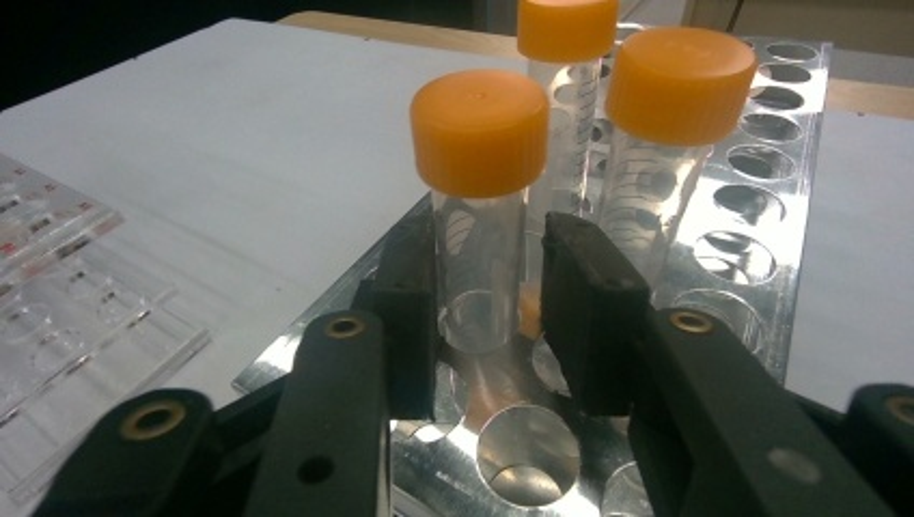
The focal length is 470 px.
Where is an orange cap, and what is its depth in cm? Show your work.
Location: (684, 70)
Edge pixels: (613, 70), (745, 100)
Size in pixels = √((745 - 613)² + (100 - 70)²) = 135 px
True size ≈ 2.0 cm
Distance = focal length · true size / size in pixels = 470 · 2.0 / 135 = 7.0 cm
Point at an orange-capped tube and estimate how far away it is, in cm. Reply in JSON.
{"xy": [481, 108], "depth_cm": 6.3}
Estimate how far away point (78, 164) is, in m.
0.321
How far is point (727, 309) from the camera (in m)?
0.106
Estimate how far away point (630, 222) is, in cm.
8.8
